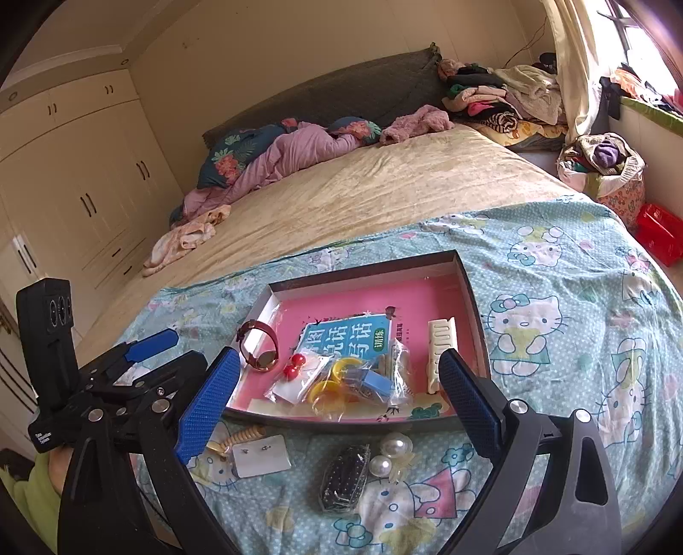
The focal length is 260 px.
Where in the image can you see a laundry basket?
(605, 167)

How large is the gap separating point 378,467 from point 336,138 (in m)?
1.599

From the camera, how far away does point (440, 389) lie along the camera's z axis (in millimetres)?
219

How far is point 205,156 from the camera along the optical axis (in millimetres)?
2196

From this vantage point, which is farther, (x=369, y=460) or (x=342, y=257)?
(x=342, y=257)

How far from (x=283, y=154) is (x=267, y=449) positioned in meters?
1.504

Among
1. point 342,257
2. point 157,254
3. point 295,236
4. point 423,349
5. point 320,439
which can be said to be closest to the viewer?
point 320,439

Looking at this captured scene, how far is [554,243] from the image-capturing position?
0.986 feet

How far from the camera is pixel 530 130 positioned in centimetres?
102.1

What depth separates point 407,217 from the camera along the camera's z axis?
1.760 feet

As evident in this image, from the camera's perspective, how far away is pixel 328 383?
0.824ft

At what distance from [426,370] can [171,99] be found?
3088 millimetres

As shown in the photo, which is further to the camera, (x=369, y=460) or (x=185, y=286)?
(x=185, y=286)

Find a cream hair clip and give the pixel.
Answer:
(439, 349)

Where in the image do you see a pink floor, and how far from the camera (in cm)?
(460, 308), 28.9 cm

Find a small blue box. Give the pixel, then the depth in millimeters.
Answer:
(371,382), 206 millimeters

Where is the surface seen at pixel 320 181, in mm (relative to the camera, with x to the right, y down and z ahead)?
(-77, -412, 1042)

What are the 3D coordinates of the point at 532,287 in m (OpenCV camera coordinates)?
(0.239, 0.008, 0.260)

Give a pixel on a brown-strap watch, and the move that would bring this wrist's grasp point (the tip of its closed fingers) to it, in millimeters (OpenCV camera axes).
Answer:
(258,343), offset (-121, 58, 240)

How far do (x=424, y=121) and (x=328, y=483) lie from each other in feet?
5.027

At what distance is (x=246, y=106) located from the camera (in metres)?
1.873

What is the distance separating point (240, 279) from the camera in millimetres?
556
